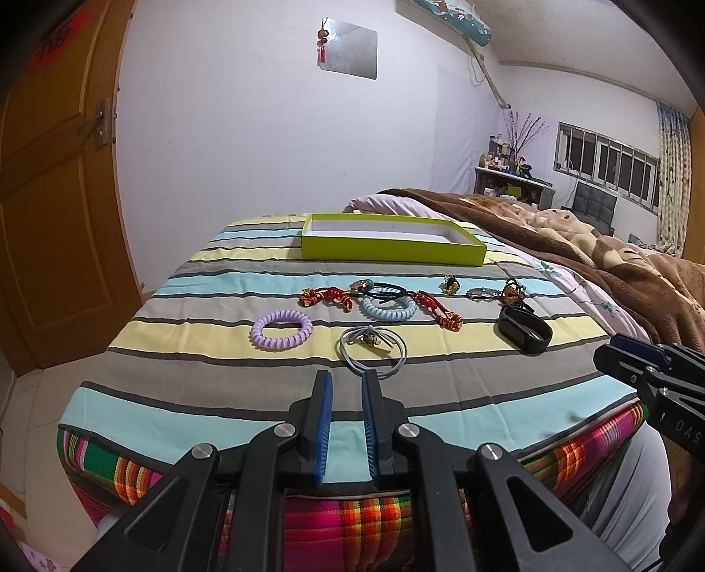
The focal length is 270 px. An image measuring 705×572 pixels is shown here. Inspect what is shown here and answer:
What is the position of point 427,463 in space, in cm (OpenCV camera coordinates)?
(2.1, 4.2, 6.2)

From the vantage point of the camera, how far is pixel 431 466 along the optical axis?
0.06m

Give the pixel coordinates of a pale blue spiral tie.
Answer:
(389, 307)

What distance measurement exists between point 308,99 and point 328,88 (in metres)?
0.15

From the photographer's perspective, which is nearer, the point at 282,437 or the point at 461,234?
the point at 282,437

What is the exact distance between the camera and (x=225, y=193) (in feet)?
3.83

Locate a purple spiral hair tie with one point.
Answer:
(281, 329)

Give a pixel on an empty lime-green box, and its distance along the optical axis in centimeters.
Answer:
(392, 253), 37.3 centimeters

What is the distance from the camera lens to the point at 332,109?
1.23m

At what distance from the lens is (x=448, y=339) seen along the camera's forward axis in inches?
9.22

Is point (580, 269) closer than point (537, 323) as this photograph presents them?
No

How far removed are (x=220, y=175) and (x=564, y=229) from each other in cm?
155.8

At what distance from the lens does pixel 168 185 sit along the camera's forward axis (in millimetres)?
977

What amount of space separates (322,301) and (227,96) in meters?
1.31

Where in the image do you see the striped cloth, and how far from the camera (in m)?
(212, 370), 0.186 m

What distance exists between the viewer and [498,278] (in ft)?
1.18

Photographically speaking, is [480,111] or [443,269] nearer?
[443,269]

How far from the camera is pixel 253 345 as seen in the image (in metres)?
0.22

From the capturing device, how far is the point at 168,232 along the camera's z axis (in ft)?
3.56

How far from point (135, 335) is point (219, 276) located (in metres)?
0.14

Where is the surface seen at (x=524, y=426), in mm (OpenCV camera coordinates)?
(122, 83, 147)
